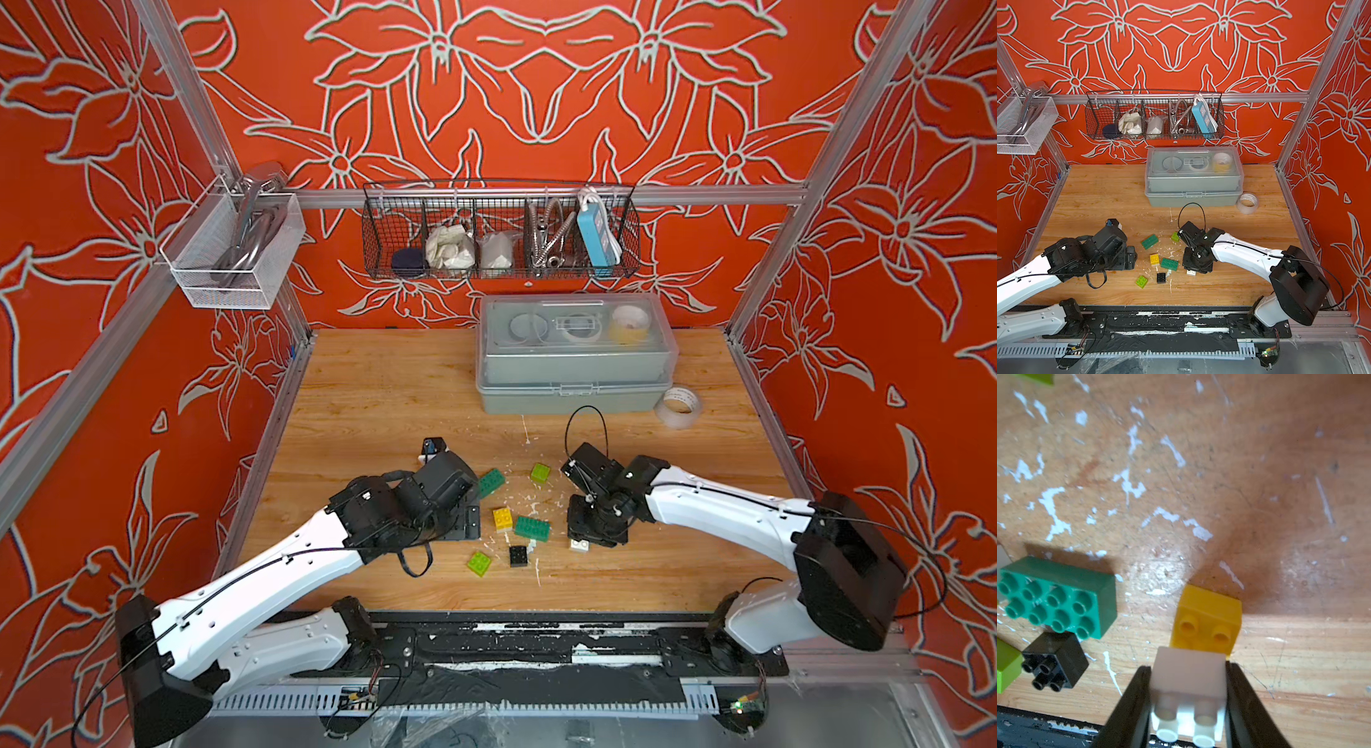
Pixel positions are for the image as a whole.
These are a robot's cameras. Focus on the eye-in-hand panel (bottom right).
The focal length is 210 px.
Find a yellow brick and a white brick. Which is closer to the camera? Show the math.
Yellow brick: pixel (1207, 624), depth ≈ 10.2 cm
White brick: pixel (1188, 688), depth ≈ 7.7 cm
Comparison: 7.7 < 10.2
Closer to the camera: white brick
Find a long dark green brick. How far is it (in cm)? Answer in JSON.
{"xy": [1056, 597], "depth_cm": 11.2}
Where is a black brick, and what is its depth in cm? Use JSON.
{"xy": [1053, 661], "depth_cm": 14.4}
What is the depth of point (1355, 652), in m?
0.11
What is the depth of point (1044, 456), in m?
0.11
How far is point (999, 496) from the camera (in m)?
0.12
